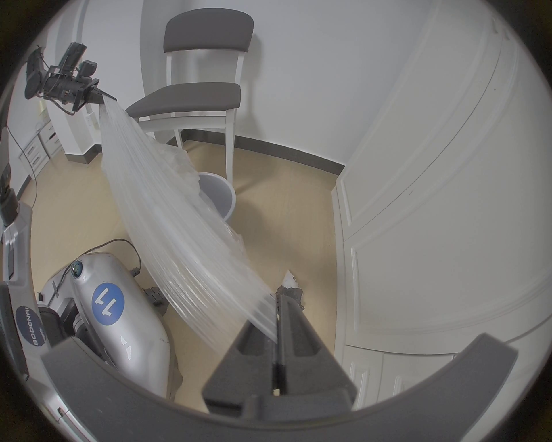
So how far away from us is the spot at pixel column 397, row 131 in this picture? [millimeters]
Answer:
The spot at pixel column 397, row 131 sits about 341 mm away.
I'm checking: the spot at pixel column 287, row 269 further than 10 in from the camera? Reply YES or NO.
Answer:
YES
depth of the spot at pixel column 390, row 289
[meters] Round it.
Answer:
0.29 m.
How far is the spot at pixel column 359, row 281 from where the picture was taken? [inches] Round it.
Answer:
It's 17 in away.
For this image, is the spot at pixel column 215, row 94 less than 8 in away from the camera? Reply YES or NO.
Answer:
NO
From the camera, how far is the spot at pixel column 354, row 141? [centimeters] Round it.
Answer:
Estimated at 79 cm.
